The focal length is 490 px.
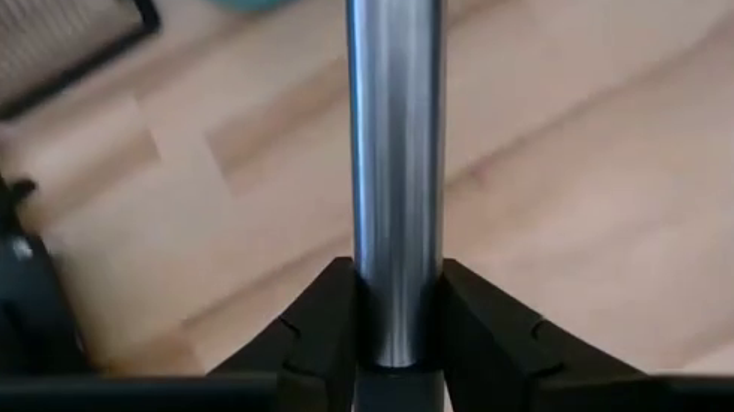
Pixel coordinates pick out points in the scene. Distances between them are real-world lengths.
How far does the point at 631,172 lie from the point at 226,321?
234mm

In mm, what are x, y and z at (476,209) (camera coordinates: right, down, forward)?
(58, 2, 263)

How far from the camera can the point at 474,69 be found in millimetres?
269

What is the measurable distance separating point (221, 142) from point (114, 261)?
0.316 feet

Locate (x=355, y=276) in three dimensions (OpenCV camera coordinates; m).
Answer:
(-0.002, 0.014, 0.094)

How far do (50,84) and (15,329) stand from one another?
15.0 cm

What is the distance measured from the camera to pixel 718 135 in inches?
9.94

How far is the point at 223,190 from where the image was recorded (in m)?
0.28

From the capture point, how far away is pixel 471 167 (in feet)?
0.87

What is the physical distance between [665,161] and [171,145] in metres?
0.27

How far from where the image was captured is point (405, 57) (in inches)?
3.32

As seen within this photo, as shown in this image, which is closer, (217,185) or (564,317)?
(564,317)

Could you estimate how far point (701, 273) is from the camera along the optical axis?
9.75 inches

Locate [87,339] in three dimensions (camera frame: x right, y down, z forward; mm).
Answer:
(-166, 79, 281)

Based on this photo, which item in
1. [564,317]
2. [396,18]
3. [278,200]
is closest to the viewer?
[396,18]

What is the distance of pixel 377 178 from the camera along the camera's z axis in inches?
3.48

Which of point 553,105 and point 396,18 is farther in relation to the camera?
point 553,105

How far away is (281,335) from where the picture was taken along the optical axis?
6.9 centimetres

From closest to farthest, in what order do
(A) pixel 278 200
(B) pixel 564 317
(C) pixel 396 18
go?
1. (C) pixel 396 18
2. (B) pixel 564 317
3. (A) pixel 278 200

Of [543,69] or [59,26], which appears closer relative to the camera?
[543,69]

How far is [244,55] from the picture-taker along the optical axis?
28.5 cm

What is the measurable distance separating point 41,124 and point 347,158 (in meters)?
0.20

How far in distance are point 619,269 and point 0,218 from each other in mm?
352
